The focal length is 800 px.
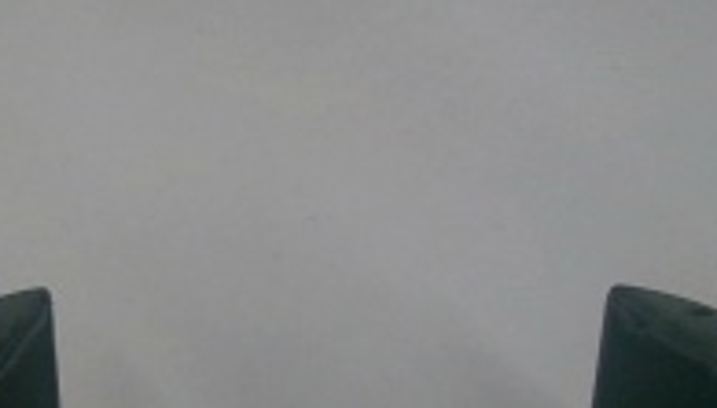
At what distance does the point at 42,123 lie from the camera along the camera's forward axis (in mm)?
184

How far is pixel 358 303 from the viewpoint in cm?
16.6

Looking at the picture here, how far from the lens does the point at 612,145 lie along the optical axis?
207 mm

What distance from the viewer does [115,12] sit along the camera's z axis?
21.3cm

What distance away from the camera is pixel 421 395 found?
15.5cm

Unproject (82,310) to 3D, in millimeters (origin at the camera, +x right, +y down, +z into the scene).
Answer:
(-56, 21, 154)

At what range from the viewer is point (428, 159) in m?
0.195

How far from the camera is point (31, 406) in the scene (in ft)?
0.263

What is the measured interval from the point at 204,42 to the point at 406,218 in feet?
0.242

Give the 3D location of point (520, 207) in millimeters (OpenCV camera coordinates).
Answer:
(36, 1, 190)

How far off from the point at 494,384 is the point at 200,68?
107 mm

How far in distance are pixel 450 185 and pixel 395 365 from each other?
51 mm

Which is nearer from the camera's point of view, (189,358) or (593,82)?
(189,358)

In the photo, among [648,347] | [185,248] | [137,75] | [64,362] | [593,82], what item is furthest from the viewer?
[593,82]

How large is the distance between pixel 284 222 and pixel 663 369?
10.4 cm

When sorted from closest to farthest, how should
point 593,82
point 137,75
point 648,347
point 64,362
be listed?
point 648,347 < point 64,362 < point 137,75 < point 593,82

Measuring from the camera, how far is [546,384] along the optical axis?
0.528 ft

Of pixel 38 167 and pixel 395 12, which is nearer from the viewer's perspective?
pixel 38 167

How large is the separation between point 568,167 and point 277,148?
0.228ft

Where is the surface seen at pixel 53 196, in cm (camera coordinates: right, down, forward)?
(-6.8, -0.2, 17.1)

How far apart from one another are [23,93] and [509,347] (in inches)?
5.02

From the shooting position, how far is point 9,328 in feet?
0.267

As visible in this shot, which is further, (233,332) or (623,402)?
(233,332)
